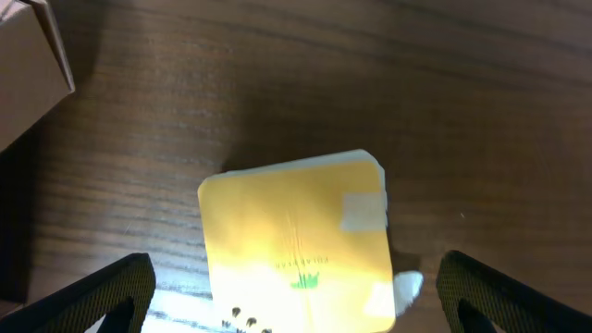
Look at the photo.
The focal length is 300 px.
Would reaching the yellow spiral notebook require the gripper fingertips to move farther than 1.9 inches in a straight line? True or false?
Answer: False
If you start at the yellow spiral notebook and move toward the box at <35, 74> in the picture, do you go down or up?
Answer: Up
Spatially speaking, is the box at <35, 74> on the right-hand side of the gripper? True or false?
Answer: False
